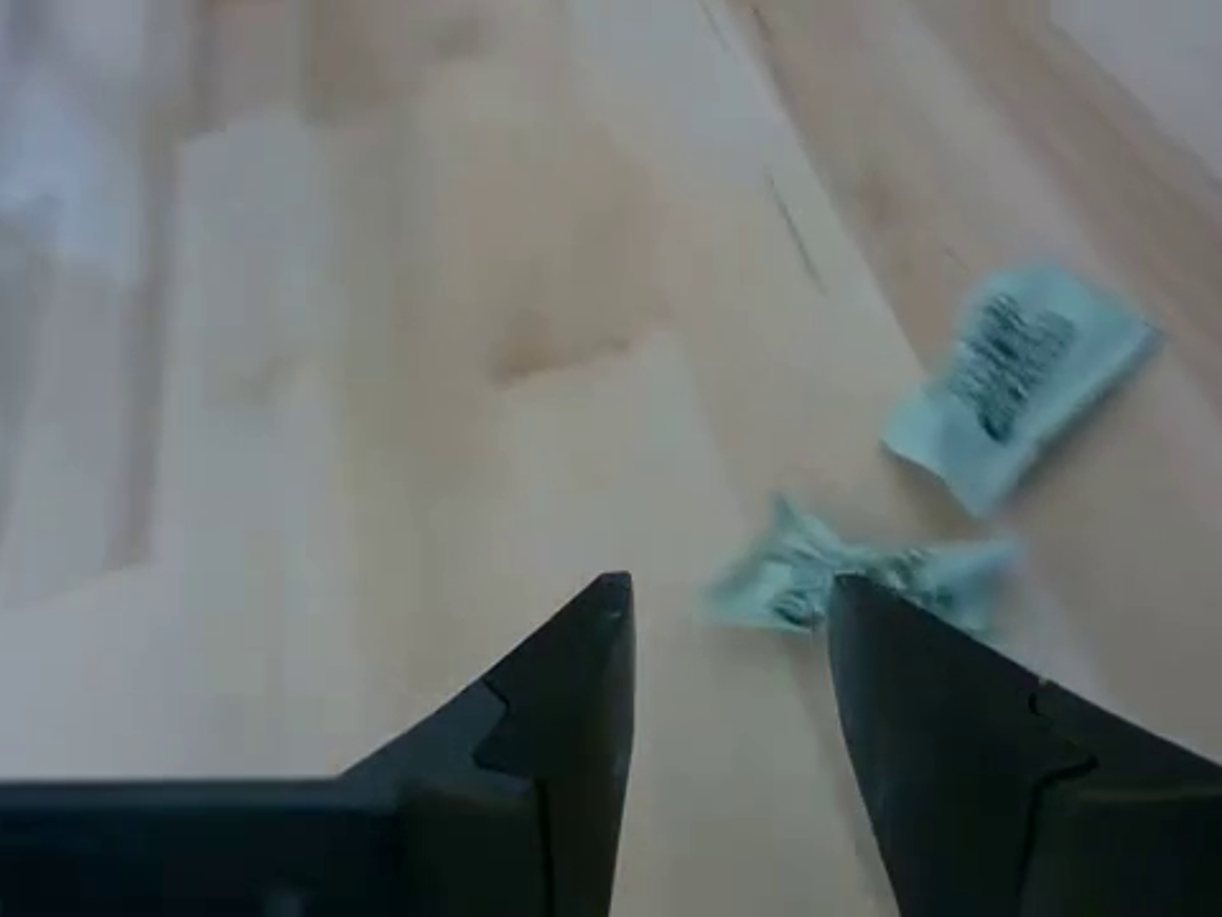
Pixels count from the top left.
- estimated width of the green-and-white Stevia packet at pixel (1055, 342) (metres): 0.027
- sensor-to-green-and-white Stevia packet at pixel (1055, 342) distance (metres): 0.158
